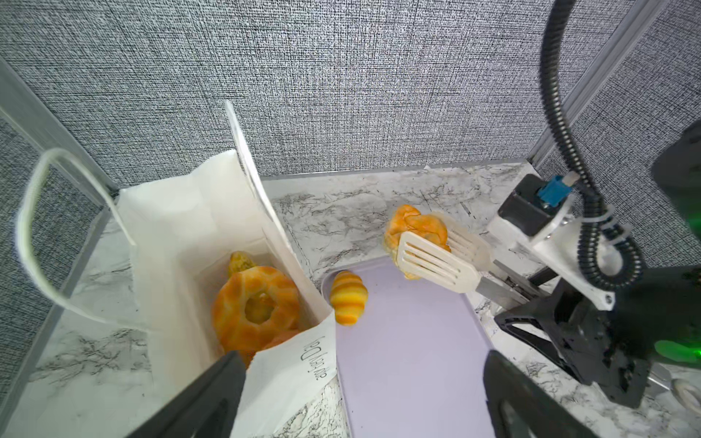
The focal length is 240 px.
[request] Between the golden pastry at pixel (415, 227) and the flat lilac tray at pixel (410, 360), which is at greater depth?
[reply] The flat lilac tray.
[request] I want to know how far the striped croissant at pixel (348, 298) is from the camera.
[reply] 42 cm.
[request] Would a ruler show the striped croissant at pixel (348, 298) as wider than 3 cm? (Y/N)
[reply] Y.
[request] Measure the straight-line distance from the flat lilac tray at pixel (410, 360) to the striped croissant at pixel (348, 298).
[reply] 14 cm.
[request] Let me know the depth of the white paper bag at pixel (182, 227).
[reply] 28 cm.
